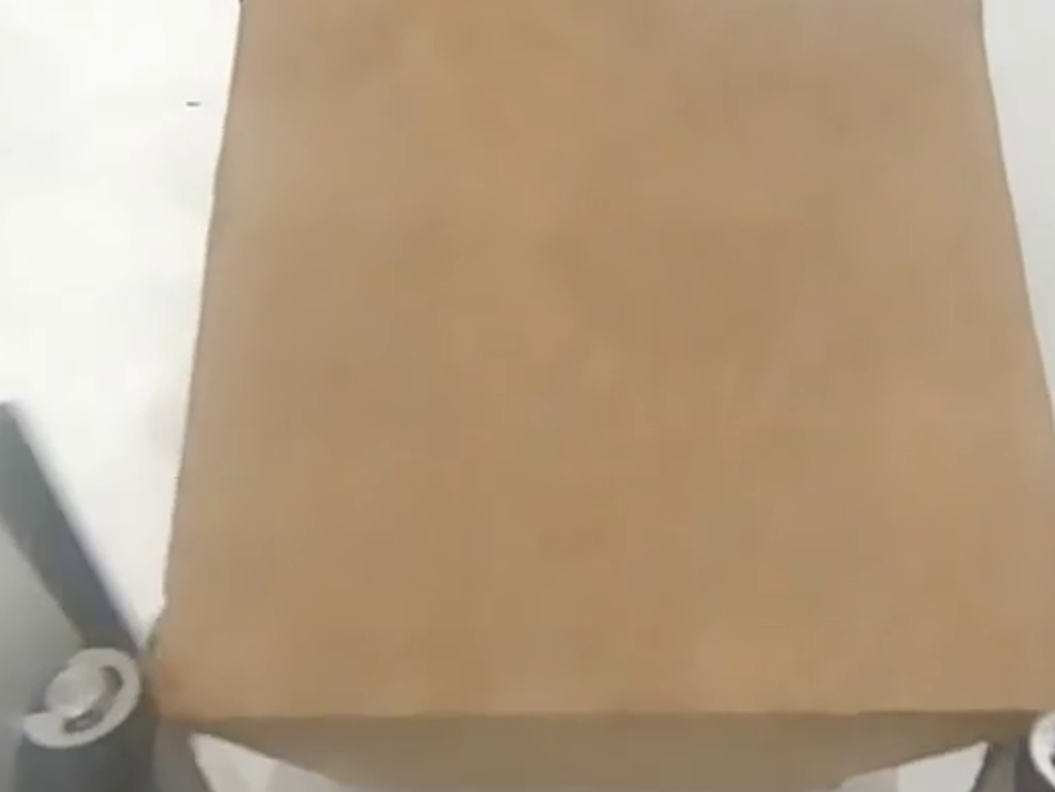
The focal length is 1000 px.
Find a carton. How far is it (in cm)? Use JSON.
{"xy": [618, 363], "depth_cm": 9.1}
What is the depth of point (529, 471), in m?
0.088
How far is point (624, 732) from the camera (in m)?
0.090
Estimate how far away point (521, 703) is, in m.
0.083
